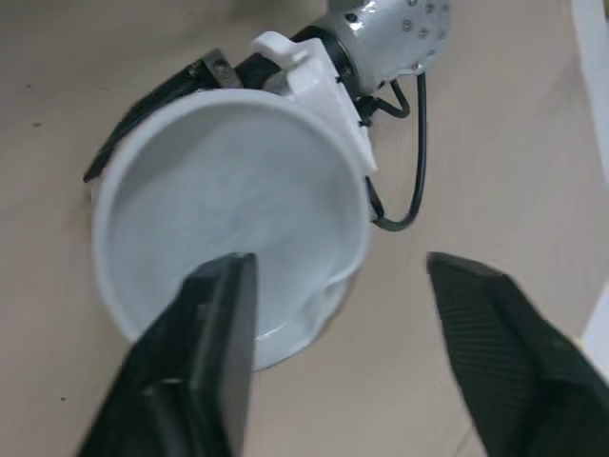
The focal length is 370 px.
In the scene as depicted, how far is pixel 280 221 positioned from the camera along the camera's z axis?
0.118 m

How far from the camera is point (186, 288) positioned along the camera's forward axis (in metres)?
0.073

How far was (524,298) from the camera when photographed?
0.235 feet

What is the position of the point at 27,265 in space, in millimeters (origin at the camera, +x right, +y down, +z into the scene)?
(-125, 16, 164)

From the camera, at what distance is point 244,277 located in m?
0.081

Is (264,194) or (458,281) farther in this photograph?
(264,194)

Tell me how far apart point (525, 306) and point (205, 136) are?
80 millimetres

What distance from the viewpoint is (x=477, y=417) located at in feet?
0.257

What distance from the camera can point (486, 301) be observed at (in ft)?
0.237

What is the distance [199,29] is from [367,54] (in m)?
0.090

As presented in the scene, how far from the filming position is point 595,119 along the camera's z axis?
520 mm

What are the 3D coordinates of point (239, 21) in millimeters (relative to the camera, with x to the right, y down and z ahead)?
(-38, -118, 207)

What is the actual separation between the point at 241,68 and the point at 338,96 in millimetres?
43

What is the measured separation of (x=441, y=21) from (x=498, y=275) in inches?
6.86

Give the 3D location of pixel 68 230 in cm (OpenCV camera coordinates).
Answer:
(-11.1, 0.0, 17.1)

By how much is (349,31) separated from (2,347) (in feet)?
0.713

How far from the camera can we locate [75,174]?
0.557 feet

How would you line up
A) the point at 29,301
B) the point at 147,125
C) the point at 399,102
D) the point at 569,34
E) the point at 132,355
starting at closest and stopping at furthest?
1. the point at 132,355
2. the point at 147,125
3. the point at 29,301
4. the point at 399,102
5. the point at 569,34

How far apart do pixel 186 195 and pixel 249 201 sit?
2.0cm

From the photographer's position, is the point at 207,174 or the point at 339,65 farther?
the point at 339,65

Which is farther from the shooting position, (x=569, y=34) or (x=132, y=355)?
(x=569, y=34)

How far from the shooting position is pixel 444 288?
0.302 ft

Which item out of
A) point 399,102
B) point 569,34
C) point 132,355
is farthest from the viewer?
point 569,34
